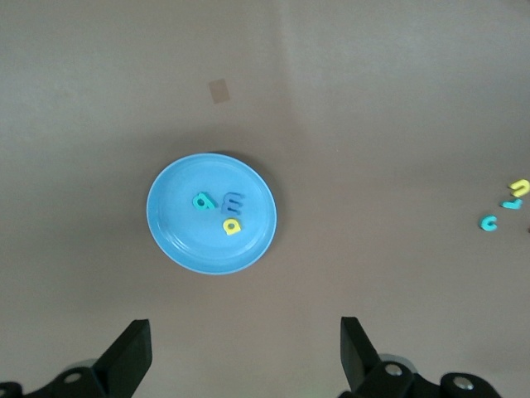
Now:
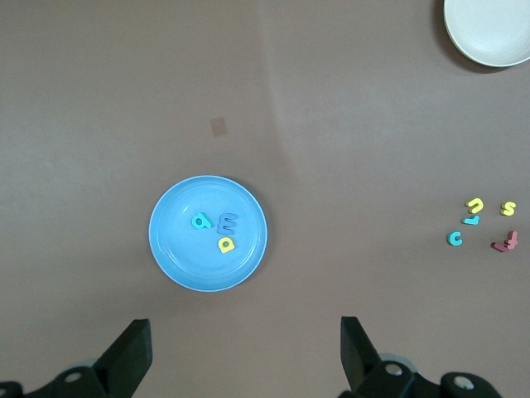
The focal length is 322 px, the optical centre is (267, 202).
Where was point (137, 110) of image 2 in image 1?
[119, 70]
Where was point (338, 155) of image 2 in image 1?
[363, 127]
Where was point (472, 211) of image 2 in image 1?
[514, 193]
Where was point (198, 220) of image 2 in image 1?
[200, 200]
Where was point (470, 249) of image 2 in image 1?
[504, 235]
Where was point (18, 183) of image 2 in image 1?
out of view
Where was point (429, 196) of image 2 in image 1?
[466, 176]
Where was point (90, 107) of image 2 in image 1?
[62, 66]
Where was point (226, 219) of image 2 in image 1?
[231, 199]
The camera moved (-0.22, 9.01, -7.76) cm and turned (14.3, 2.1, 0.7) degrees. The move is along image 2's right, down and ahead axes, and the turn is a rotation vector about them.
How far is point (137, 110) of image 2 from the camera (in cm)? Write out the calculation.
Match in image 1: (119, 70)
Lens distortion: small
Without the rotation = (119, 70) rotated by (-14.3, -2.1, -0.7) degrees = (114, 157)
Shift in y = 157 − 110 = 47 px
Pixels from centre = 157 − 202 = -45 px
Depth = (focal length × move down − pixels from centre × move ahead) ÷ shift = (322 × 9.01 − (-45) × (-7.76)) ÷ 47 = (2901.22 − 349.2) ÷ 47 = 2552.02 ÷ 47 = 54.3 cm
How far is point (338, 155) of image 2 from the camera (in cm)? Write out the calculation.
Match in image 1: (363, 127)
Lens distortion: small
Without the rotation = (363, 127) rotated by (-14.3, -2.1, -0.7) degrees = (348, 208)
Shift in y = 208 − 155 = 53 px
Pixels from centre = 208 − 202 = 6 px
Depth = (focal length × move down − pixels from centre × move ahead) ÷ shift = (322 × 9.01 − 6 × (-7.76)) ÷ 53 = (2901.22 − (-46.56)) ÷ 53 = 2947.78 ÷ 53 = 55.6 cm
